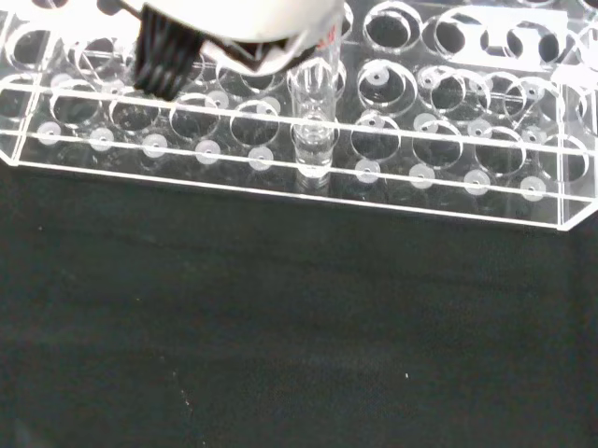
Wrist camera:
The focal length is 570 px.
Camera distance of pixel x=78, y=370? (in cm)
23.2 cm
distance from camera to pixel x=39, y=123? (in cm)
25.6 cm
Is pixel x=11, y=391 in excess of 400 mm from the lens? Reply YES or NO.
NO
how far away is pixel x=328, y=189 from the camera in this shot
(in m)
0.255 m
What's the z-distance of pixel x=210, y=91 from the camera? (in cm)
26.3 cm
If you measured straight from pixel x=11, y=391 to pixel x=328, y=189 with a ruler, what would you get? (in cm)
15.4 cm
